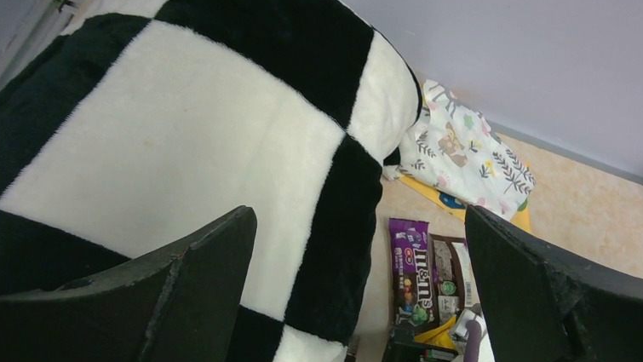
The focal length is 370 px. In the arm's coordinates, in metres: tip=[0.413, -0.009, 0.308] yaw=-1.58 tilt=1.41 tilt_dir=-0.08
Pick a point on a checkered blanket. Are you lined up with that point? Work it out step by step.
Checkered blanket: at (224, 96)
Spot straight below the gripper: (291, 273)
Error right in the image ≈ -0.062 m
Error up in the image ≈ 0.103 m
Image right, in the arm's axes = (cos(yaw), sin(yaw)) = (cos(-1.58), sin(-1.58)) = (-0.009, -1.000)
Image up, in the arm's axes = (-sin(yaw), cos(yaw)) = (1.000, -0.009)
Move = error right · image right + error up · image up = -0.062 · (-0.009, -1.000) + 0.103 · (1.000, -0.009) = (0.104, 0.061) m
Target = tip + move = (0.413, -0.009) + (0.104, 0.061) = (0.517, 0.052) m
Distance to move = √(0.104² + 0.061²) = 0.121 m
Lined up (within 0.02 m)? 0.121 ≥ 0.02, so no
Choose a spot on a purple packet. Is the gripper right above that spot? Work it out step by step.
Purple packet: at (415, 299)
Spot straight below the gripper: (291, 273)
Error right in the image ≈ 0.196 m
Error up in the image ≈ 0.026 m (measured parallel to the ground, though from here the point appears below the landing spot)
Image right, in the arm's axes = (cos(yaw), sin(yaw)) = (cos(-1.58), sin(-1.58)) = (-0.009, -1.000)
Image up, in the arm's axes = (-sin(yaw), cos(yaw)) = (1.000, -0.009)
Move = error right · image right + error up · image up = 0.196 · (-0.009, -1.000) + 0.026 · (1.000, -0.009) = (0.024, -0.196) m
Target = tip + move = (0.413, -0.009) + (0.024, -0.196) = (0.437, -0.205) m
Distance to move = √(0.024² + (-0.196)²) = 0.197 m
Lined up (within 0.02 m)? 0.197 ≥ 0.02, so no
